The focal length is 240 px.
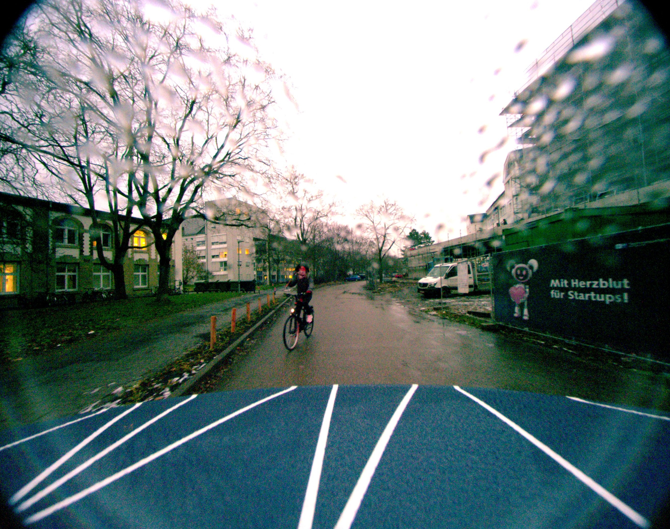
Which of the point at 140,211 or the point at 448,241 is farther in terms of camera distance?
the point at 448,241

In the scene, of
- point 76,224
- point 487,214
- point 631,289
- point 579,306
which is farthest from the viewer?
point 487,214

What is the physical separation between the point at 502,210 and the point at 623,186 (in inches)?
1823

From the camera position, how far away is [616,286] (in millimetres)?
3545

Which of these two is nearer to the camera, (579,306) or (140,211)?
(579,306)

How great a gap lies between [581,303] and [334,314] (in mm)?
7967

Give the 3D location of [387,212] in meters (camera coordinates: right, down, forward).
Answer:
(6.35, -6.73, 29.21)

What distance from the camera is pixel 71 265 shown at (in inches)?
750

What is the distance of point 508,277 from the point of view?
222 inches

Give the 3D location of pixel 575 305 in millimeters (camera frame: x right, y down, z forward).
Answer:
(4168, 678, 4096)

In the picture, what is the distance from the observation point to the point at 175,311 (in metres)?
10.8

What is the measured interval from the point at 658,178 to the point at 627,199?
476 centimetres

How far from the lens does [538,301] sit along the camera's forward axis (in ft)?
15.8

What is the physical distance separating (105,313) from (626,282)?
16.6 meters

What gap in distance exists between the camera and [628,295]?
335 cm

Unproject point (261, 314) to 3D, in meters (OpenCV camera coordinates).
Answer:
(-3.07, 1.95, 9.74)

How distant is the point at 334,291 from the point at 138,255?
19.5 meters

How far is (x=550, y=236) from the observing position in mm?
5697

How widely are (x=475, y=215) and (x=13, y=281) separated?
93.4 meters

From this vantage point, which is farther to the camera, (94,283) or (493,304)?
(94,283)

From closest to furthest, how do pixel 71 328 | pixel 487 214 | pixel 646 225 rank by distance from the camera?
pixel 646 225 < pixel 71 328 < pixel 487 214

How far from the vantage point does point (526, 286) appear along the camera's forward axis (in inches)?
203

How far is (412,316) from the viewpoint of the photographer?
31.4ft
